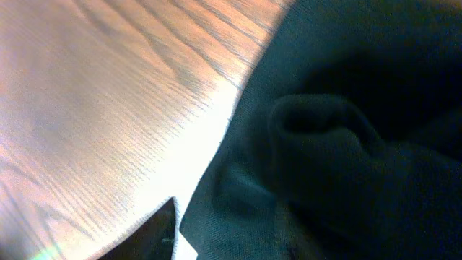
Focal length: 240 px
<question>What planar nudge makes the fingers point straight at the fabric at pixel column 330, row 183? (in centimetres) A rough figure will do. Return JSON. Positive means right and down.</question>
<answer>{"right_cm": 5, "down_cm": -1}</answer>
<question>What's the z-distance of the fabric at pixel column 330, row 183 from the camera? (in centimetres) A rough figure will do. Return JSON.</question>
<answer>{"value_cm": 10}</answer>
